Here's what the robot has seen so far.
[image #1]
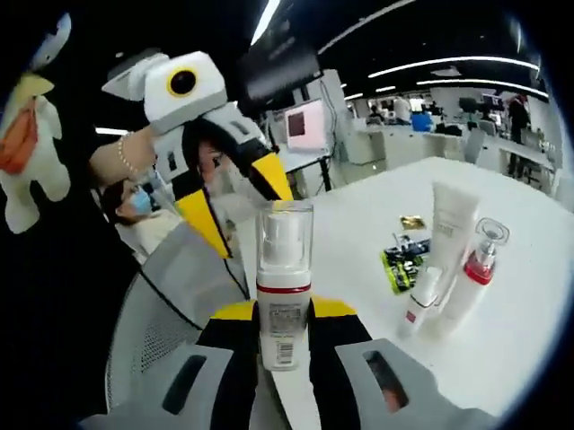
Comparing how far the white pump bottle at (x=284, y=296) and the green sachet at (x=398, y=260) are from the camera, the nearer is the white pump bottle.
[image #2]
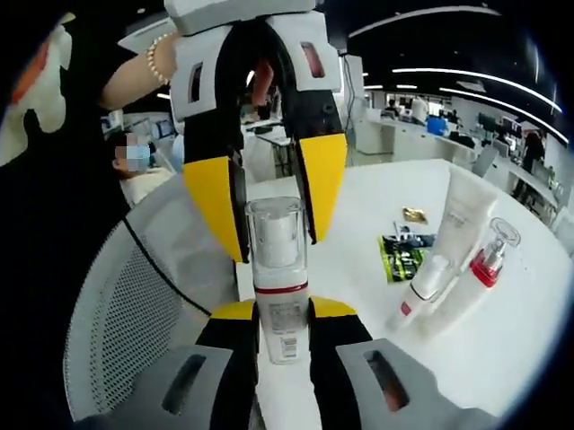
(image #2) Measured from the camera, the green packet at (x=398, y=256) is twenty-nine centimetres away.
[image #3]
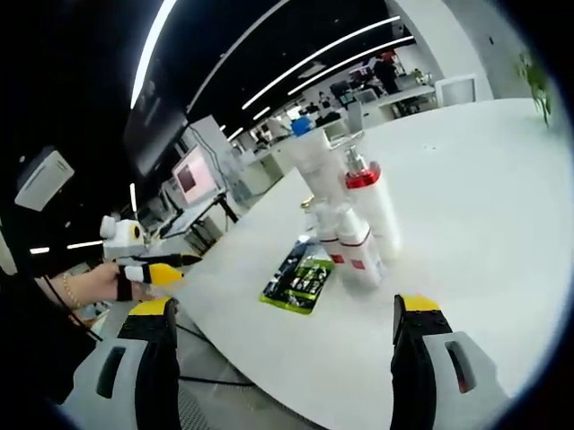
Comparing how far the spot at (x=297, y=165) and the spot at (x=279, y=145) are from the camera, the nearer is the spot at (x=297, y=165).
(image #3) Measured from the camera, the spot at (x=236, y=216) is one hundred one centimetres away.
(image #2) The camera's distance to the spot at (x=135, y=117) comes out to three hundred forty-six centimetres.
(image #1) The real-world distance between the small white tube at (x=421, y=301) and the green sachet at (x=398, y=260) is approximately eighteen centimetres.
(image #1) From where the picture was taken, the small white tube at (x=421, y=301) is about fifteen centimetres away.
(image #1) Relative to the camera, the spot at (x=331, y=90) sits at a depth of three hundred seventy-five centimetres.
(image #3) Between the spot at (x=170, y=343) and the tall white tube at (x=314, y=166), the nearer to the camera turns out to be the spot at (x=170, y=343).
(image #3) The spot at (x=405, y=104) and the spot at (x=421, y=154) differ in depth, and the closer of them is the spot at (x=421, y=154).
